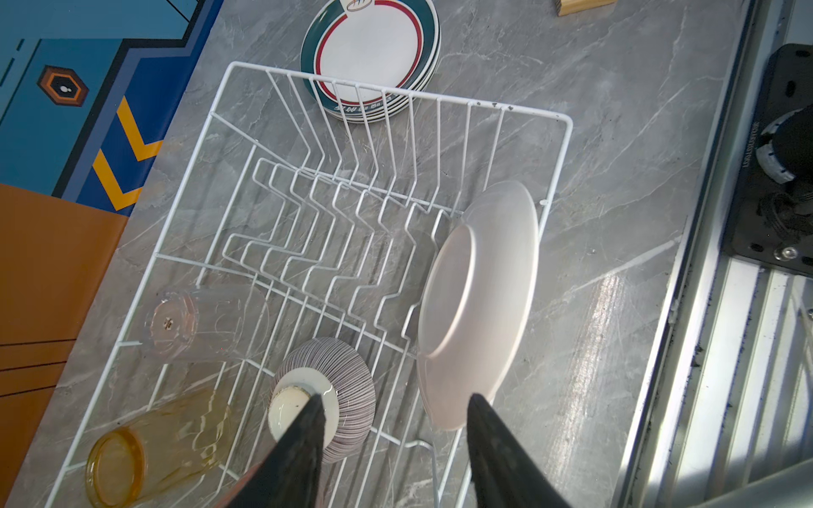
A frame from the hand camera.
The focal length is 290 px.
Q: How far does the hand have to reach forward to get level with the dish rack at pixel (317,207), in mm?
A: 297 mm
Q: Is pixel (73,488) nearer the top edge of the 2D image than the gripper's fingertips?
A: No
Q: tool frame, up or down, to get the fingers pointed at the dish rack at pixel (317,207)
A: Down
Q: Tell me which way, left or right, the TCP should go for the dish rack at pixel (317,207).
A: Left
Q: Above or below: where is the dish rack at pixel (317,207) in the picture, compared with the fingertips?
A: Above
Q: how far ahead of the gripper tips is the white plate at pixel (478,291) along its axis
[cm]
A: 7.9 cm
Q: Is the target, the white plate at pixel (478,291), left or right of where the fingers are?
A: Right
